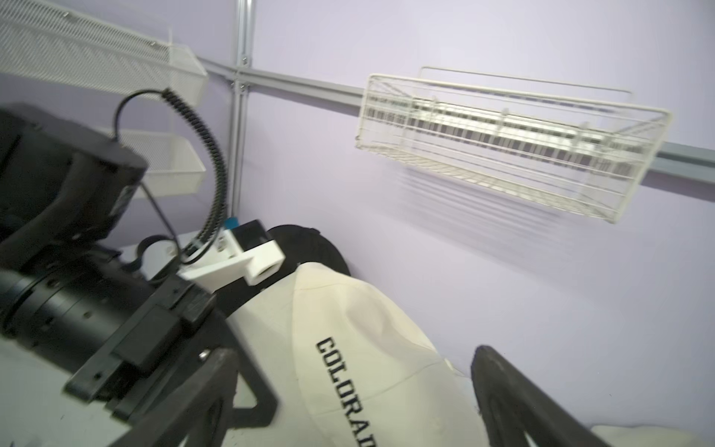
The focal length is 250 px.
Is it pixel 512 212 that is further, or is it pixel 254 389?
pixel 512 212

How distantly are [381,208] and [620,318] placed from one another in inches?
15.09

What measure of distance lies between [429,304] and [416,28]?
459 mm

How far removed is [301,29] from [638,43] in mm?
548

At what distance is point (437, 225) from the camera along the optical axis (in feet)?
1.51

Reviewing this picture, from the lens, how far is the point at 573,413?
1.267ft

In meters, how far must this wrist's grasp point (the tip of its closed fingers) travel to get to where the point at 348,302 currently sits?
0.12

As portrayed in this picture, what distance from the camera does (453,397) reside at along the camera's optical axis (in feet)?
0.58

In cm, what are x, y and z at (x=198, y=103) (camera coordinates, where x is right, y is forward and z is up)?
(-30.5, 49.3, 21.0)

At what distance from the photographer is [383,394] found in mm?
173

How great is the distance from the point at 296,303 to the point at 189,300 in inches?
3.34

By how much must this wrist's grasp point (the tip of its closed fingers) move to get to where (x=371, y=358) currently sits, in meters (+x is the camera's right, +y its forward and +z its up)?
(0.013, 0.089, -0.045)

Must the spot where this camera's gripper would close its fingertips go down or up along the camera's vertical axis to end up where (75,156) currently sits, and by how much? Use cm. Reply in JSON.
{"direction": "up", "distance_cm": 8.1}

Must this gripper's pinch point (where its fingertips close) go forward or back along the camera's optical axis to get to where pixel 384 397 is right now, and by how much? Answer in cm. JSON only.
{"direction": "forward", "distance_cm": 7.7}

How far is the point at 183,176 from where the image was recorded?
1.608 feet

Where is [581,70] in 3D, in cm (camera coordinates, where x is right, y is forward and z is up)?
(29.1, 32.0, 17.6)

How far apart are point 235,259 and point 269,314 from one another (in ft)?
0.17

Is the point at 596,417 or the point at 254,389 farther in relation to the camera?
the point at 596,417

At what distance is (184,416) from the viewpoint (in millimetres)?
67

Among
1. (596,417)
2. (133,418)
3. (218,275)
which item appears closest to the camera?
(133,418)

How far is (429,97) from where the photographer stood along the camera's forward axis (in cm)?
41.9

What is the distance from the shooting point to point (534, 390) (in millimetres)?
70

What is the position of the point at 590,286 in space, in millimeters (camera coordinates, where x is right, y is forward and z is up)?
(337, 355, -91)

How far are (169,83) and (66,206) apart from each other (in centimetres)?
40.9

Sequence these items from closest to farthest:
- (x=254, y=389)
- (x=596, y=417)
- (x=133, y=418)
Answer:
(x=133, y=418), (x=254, y=389), (x=596, y=417)

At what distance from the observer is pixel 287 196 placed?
657mm

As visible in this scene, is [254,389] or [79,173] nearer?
[79,173]
